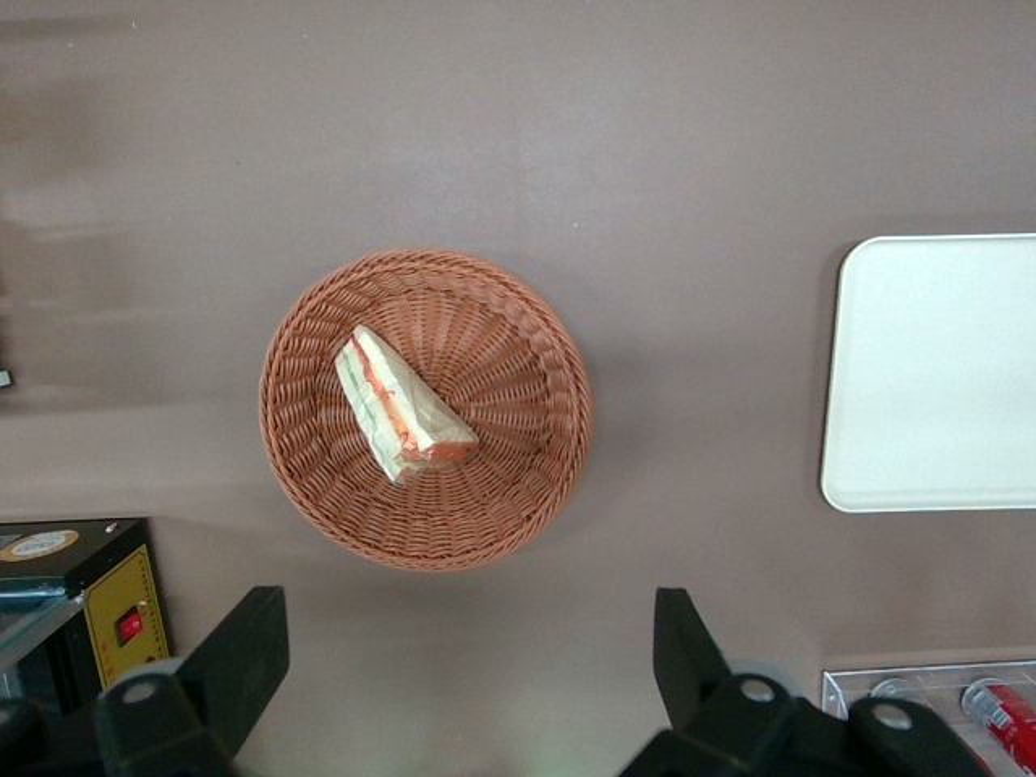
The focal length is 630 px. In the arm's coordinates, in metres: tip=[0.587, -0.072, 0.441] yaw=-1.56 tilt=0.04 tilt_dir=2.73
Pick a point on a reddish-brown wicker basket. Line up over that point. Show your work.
Reddish-brown wicker basket: pixel (476, 332)
Where the gripper would land: (513, 361)
Offset right in the picture ≈ -0.033 m
Offset up in the picture ≈ 0.026 m
Picture right, in the arm's axes = (cos(yaw), sin(yaw)) = (cos(-1.56), sin(-1.56)) = (0.011, -1.000)
Picture up, in the arm's axes = (-sin(yaw), cos(yaw)) = (1.000, 0.011)
Move = offset right × picture right + offset up × picture up = -0.033 × (0.011, -1.000) + 0.026 × (1.000, 0.011) = (0.026, 0.033) m
Target = tip + move = (0.587, -0.072) + (0.026, 0.033) = (0.613, -0.039) m
Length of the move = √(0.026² + 0.033²) = 0.042 m
Lined up before moving (within 0.02 m)? 0.042 ≥ 0.02, so no
